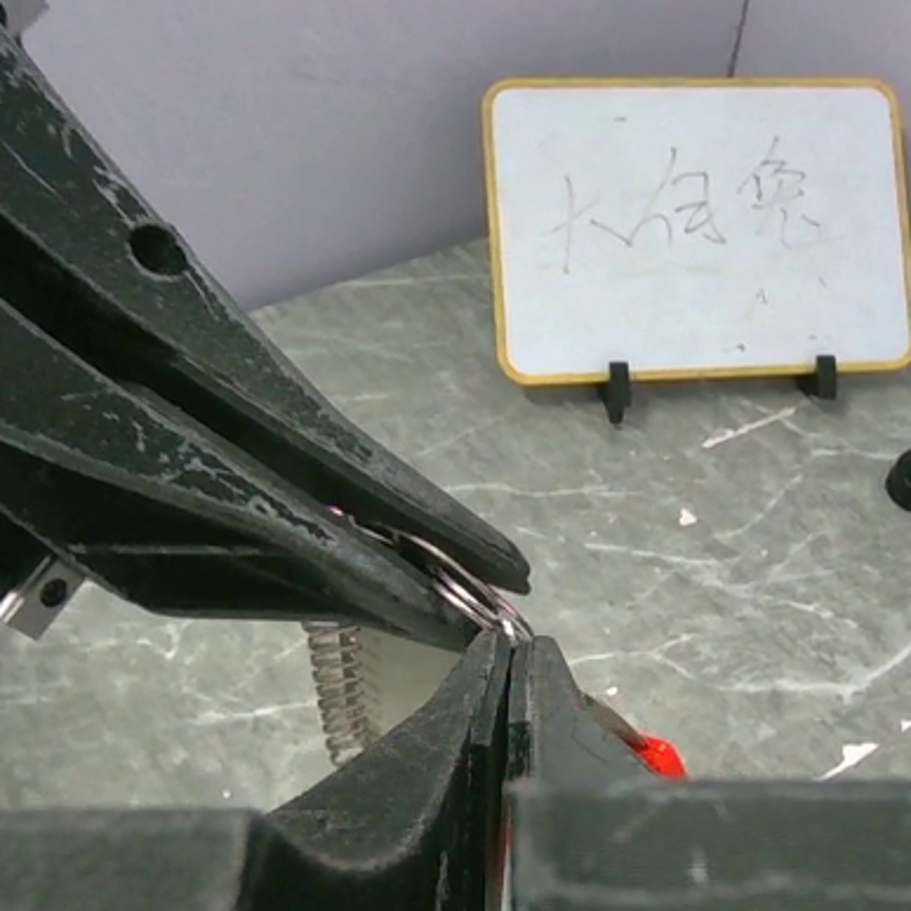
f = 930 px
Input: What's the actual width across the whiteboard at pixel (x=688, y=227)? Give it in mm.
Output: 210
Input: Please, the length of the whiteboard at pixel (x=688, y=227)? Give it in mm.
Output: 297
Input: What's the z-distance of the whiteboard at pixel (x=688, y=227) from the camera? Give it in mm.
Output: 643
